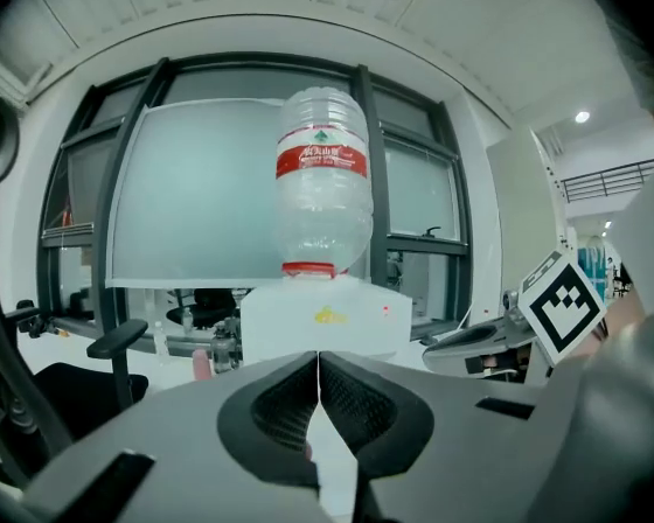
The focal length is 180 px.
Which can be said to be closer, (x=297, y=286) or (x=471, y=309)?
(x=297, y=286)

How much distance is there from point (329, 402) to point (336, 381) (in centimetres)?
2.0

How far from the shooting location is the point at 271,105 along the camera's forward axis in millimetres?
876

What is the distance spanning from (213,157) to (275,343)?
1.044 metres

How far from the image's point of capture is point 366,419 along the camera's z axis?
64 mm

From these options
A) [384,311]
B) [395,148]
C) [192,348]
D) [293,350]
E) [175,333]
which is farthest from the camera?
[395,148]

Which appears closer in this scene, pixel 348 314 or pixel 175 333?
pixel 348 314

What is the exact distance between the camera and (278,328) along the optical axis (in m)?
0.247

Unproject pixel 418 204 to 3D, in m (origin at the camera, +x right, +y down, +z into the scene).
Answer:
(0.641, -0.396, 1.140)

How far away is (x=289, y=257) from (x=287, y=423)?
0.295 metres

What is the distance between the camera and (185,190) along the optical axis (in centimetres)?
74.3

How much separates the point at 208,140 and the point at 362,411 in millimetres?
1245

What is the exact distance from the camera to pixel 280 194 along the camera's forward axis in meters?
0.329

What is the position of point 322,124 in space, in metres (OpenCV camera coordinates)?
(-0.004, -0.274, 0.302)

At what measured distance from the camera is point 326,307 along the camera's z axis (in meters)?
0.260

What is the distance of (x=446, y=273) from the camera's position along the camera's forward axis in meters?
1.379

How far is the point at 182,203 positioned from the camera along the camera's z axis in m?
0.742
